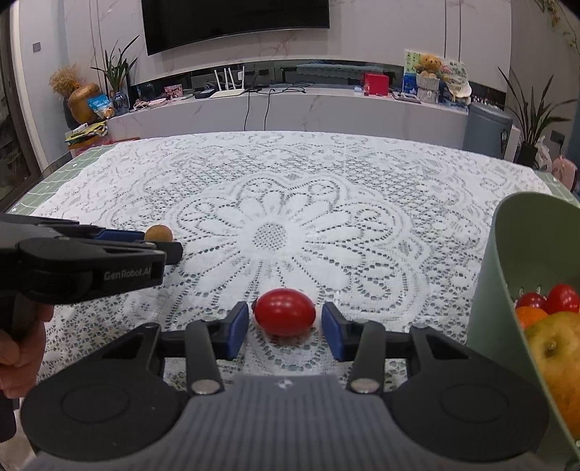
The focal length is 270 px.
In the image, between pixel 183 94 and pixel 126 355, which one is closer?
pixel 126 355

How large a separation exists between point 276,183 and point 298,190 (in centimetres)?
2.9

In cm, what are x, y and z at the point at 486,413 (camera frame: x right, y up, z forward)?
(4.4, -3.7, 3.8)

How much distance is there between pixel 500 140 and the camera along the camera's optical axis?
0.950 metres

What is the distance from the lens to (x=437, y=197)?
27.2cm

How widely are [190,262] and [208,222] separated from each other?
0.056 metres

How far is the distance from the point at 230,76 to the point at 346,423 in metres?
1.832

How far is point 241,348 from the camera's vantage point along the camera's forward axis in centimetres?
15.4

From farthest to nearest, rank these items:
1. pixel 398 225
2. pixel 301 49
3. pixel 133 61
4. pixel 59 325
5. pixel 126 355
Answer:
pixel 133 61 → pixel 301 49 → pixel 398 225 → pixel 59 325 → pixel 126 355

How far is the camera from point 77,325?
164mm

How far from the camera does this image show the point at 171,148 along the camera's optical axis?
0.445m

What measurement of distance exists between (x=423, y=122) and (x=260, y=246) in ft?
4.724

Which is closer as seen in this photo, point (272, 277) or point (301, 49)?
point (272, 277)

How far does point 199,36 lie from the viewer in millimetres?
1271

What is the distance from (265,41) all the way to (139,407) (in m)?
1.808

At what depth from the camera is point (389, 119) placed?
128.5cm

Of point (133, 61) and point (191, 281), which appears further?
point (133, 61)

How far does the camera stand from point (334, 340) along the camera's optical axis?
4.30 inches

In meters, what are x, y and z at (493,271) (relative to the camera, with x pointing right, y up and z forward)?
(0.082, -0.011, 0.084)

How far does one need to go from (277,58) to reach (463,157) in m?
1.471

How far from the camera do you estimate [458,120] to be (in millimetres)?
1162

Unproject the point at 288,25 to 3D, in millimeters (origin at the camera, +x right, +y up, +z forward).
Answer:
(15, 1238, 1176)

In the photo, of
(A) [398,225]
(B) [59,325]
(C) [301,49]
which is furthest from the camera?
(C) [301,49]
